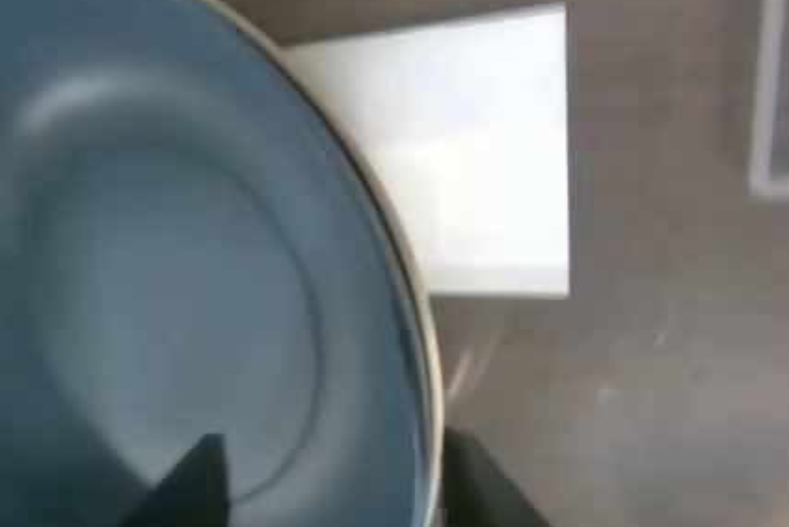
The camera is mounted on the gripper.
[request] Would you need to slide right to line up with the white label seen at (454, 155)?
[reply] Yes
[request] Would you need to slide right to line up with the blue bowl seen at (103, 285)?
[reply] No
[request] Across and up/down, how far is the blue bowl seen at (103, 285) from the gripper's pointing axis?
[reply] 0.075 metres left, 0.028 metres down
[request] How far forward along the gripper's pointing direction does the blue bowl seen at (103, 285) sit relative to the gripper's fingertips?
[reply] About 0.111 metres
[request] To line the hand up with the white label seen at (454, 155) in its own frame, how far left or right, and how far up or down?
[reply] 0.035 metres right, 0.026 metres up
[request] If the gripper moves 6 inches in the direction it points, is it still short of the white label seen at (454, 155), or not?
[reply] No
